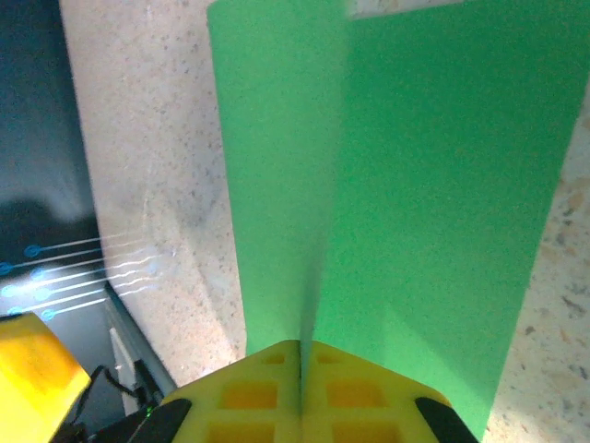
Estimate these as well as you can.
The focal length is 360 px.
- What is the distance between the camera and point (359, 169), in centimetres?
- 10.7 cm
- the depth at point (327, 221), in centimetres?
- 12.3 cm
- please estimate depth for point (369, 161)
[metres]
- 0.104 m
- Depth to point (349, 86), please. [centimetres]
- 10.5 cm
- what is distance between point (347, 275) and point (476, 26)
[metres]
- 0.077 m
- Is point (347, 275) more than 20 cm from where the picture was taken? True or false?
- false
